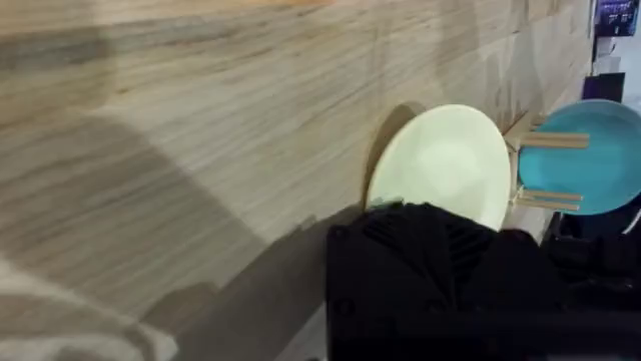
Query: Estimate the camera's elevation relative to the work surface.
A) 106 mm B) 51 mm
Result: A) 106 mm
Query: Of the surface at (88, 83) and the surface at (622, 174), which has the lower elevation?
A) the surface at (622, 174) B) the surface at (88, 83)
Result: B) the surface at (88, 83)
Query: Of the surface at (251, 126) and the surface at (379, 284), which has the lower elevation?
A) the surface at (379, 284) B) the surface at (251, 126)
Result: B) the surface at (251, 126)
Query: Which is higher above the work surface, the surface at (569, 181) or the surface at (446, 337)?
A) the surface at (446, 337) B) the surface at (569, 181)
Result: A) the surface at (446, 337)
